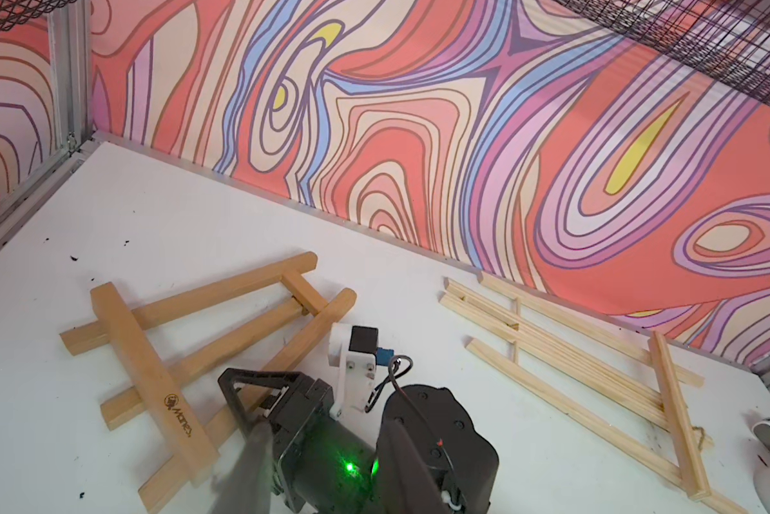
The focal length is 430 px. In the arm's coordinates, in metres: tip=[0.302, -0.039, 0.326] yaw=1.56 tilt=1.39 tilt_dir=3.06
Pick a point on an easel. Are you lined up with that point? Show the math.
Easel: pixel (160, 380)
Where the gripper would land if it went straight down: below the picture
Error right in the picture ≈ -0.049 m
Error up in the picture ≈ 0.157 m
Picture right, in the arm's axes = (cos(yaw), sin(yaw)) = (cos(1.56), sin(1.56)) = (0.011, 1.000)
Picture up, in the arm's axes = (-sin(yaw), cos(yaw)) = (-1.000, 0.011)
Move = error right * picture right + error up * picture up = -0.049 * (0.011, 1.000) + 0.157 * (-1.000, 0.011) = (-0.158, -0.047) m
New position = tip + move = (0.302, -0.039) + (-0.158, -0.047) = (0.144, -0.086) m
Length of the move = sqrt((-0.158)^2 + (-0.047)^2) = 0.165 m
Lined up (within 0.02 m)? 0.165 >= 0.02, so no
